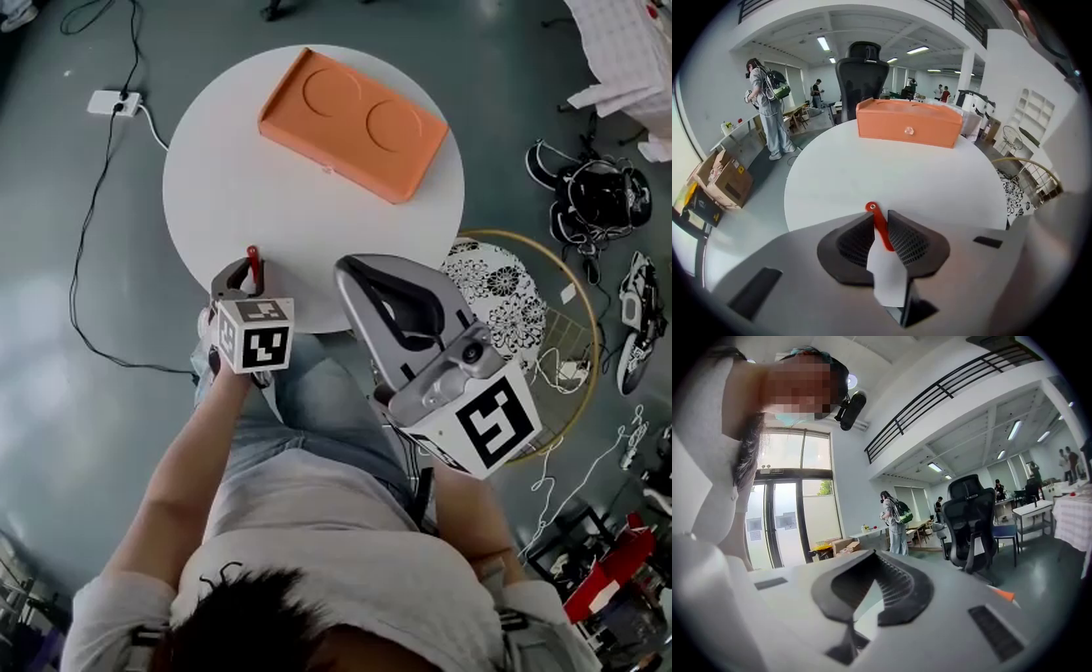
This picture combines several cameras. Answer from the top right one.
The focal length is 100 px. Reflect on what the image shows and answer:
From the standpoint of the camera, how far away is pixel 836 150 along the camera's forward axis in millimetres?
206

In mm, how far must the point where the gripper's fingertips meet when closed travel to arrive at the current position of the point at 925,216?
50

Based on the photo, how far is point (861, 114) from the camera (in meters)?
0.207

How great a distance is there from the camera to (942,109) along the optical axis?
0.248 meters

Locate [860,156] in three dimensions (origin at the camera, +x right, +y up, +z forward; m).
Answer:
(-0.040, 0.019, 0.194)

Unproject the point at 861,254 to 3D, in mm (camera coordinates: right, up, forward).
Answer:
(-18, -84, 73)

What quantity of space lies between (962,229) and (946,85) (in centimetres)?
587.1

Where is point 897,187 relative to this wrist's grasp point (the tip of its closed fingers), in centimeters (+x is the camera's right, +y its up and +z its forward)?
(1.7, 2.1, 3.3)

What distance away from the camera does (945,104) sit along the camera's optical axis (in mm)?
1045

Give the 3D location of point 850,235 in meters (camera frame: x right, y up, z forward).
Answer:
(-0.023, -0.055, 0.066)

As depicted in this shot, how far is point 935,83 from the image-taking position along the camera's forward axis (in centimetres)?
365.0

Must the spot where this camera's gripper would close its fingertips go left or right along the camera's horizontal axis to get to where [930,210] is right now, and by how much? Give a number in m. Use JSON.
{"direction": "right", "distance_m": 0.057}

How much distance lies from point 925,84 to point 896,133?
19.544 feet

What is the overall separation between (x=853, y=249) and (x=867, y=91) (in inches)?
40.53

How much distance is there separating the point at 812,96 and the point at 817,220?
4.950 meters

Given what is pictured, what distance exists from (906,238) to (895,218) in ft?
0.071

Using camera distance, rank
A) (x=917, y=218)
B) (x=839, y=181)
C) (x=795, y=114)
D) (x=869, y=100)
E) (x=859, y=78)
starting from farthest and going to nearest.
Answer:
(x=795, y=114) > (x=859, y=78) > (x=869, y=100) > (x=839, y=181) > (x=917, y=218)

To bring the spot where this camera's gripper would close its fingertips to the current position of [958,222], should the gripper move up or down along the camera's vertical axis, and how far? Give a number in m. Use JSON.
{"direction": "down", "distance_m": 0.023}

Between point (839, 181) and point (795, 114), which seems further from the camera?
point (795, 114)

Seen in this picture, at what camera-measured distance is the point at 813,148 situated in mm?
213

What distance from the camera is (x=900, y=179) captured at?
0.153 meters

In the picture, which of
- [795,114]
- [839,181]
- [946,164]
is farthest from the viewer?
[795,114]

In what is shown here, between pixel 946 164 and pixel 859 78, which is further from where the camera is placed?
pixel 859 78

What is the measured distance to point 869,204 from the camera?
0.120 metres

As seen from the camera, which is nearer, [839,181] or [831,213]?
[831,213]

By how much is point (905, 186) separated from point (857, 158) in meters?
0.104

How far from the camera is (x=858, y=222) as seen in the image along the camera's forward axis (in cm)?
8.0
